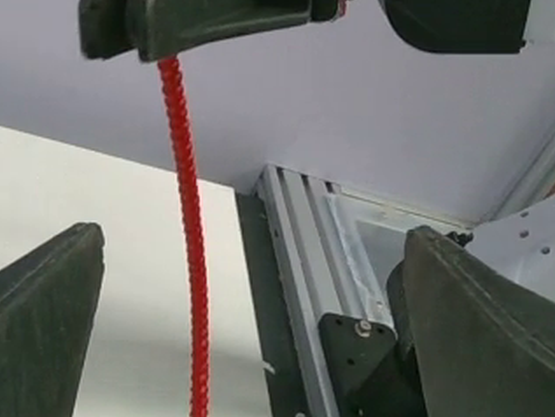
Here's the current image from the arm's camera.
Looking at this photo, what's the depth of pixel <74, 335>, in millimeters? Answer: 126 mm
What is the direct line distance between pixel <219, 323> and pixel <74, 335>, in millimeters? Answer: 401 mm
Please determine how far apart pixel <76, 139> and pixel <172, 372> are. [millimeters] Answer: 306 mm
